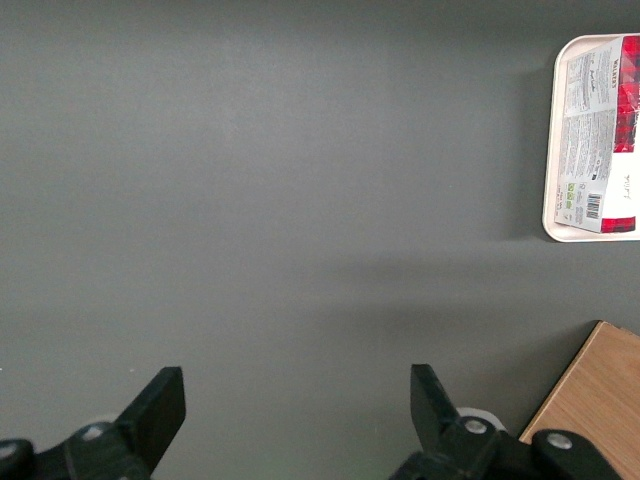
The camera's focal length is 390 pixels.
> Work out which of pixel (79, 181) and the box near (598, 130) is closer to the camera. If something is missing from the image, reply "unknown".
box near (598, 130)
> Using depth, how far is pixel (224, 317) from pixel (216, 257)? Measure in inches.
3.6
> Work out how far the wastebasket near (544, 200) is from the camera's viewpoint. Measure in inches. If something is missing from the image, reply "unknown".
unknown
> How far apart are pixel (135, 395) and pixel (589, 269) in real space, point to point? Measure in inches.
28.0
